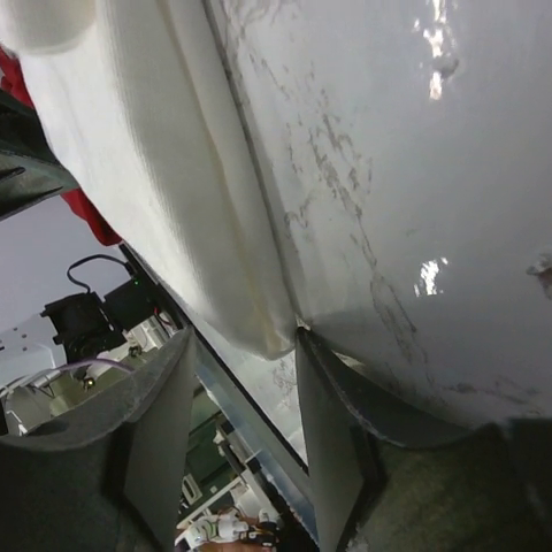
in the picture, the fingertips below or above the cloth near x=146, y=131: Below.
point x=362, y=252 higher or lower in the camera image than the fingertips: Higher.
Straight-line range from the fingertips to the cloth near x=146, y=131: 7.8cm.
